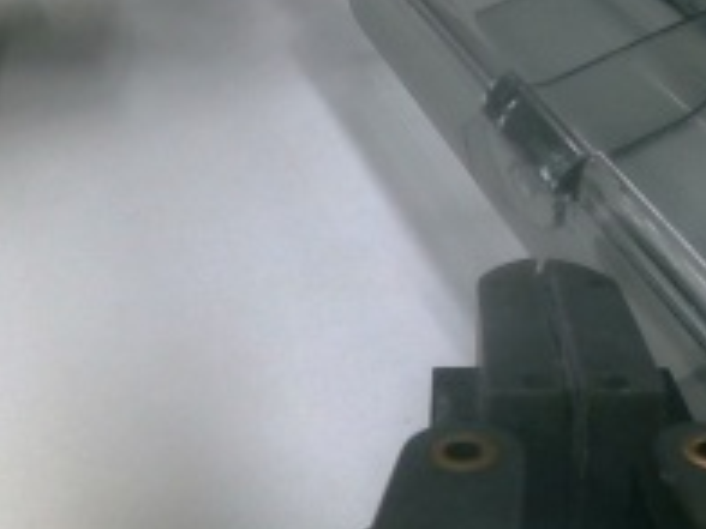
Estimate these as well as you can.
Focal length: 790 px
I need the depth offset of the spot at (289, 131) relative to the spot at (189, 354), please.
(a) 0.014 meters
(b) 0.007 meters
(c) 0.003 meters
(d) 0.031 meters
d

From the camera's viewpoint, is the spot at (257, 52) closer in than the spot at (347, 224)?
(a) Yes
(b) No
b

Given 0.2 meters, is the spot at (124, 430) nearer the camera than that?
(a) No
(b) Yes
b

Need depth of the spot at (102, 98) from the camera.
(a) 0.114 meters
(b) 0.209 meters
b

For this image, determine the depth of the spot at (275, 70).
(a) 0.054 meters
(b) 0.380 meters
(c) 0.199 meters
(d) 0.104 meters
c

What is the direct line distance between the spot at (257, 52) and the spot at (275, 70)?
0.010 meters.

